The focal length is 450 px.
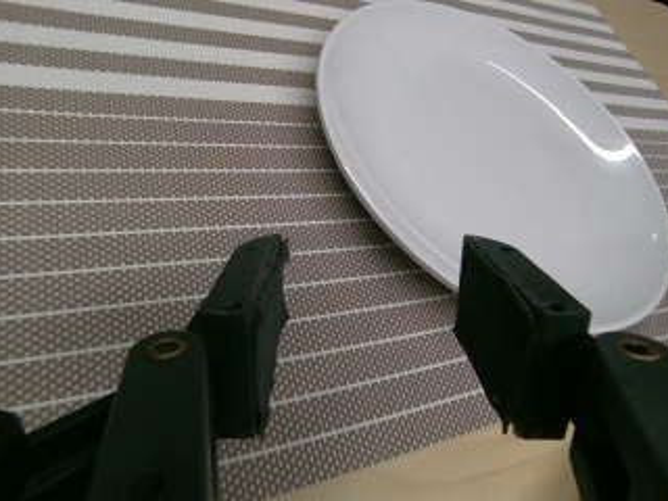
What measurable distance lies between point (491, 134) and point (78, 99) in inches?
7.77

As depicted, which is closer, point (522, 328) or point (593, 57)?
point (522, 328)

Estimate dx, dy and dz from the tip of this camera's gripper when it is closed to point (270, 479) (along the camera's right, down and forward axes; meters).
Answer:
(-0.028, 0.059, 0.019)

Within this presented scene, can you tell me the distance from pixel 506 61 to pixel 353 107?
0.128m

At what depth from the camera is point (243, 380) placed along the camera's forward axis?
7.5 cm

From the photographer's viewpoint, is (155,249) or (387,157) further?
(387,157)

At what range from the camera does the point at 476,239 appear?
95 mm

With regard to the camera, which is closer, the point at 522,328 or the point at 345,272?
the point at 522,328

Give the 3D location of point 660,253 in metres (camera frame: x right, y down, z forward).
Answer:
(0.163, 0.002, 0.225)

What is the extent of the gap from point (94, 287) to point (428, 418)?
4.69 inches

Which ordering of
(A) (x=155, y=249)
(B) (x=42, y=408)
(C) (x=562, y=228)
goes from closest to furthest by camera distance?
(B) (x=42, y=408)
(A) (x=155, y=249)
(C) (x=562, y=228)

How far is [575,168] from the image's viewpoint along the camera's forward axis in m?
0.259

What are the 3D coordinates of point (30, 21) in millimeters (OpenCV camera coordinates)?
(-120, -90, 178)

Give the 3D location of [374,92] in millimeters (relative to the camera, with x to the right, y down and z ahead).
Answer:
(20, -79, 226)

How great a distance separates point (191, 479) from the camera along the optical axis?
48 mm

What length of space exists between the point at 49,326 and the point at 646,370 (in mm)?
143

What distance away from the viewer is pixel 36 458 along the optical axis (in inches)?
2.41

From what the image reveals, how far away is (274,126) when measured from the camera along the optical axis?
19.8 cm

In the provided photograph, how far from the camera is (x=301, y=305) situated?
0.162 m

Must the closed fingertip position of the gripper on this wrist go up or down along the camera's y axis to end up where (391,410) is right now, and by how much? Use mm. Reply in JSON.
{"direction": "down", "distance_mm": 47}

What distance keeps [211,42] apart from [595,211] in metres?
0.214

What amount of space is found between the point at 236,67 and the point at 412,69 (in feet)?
0.319

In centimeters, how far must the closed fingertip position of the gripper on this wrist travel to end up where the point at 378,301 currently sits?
6.3

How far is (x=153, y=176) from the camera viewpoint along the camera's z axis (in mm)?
165

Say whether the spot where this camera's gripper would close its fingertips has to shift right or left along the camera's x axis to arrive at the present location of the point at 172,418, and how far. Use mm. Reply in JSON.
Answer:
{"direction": "left", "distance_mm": 30}

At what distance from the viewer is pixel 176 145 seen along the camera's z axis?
17.5 cm

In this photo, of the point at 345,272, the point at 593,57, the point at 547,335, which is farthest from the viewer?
the point at 593,57
